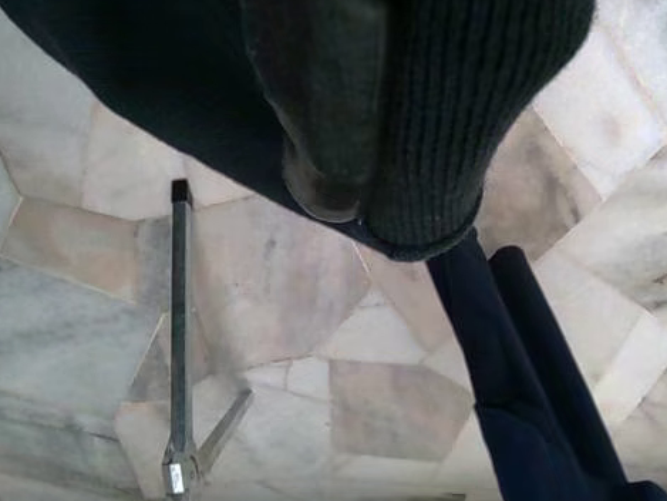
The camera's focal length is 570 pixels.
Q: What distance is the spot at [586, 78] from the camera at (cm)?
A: about 70.2 centimetres
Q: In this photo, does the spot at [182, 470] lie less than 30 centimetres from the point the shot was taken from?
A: no
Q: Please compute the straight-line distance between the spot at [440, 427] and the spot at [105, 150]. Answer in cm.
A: about 74.0 centimetres
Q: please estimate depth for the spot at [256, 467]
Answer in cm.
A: about 111.0 centimetres
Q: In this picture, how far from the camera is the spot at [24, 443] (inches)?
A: about 41.9 inches
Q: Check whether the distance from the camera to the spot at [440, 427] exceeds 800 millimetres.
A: yes
